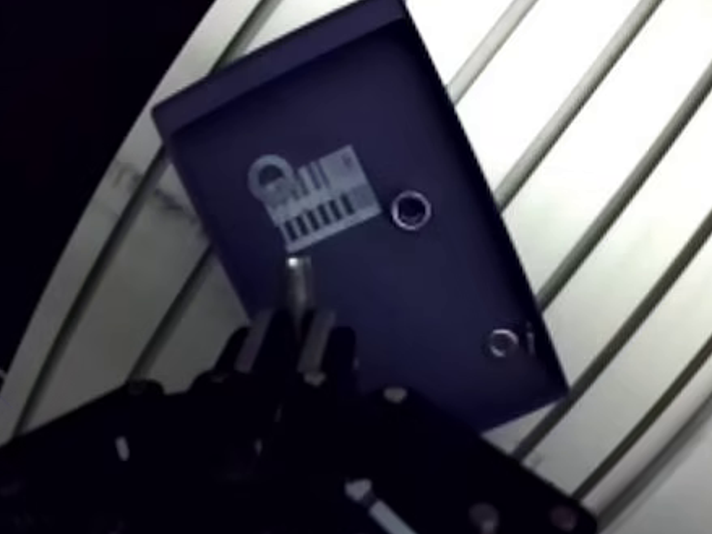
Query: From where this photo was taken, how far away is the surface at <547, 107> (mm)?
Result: Approximately 285 mm.
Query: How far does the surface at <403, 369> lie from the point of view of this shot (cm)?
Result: Approximately 31.6 cm.
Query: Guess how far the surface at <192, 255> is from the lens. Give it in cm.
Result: Approximately 31.6 cm.
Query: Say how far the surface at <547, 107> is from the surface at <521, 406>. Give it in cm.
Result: Approximately 15.1 cm.
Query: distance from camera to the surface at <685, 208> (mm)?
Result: Approximately 291 mm.
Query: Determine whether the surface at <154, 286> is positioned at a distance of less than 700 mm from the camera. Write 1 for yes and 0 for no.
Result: 1
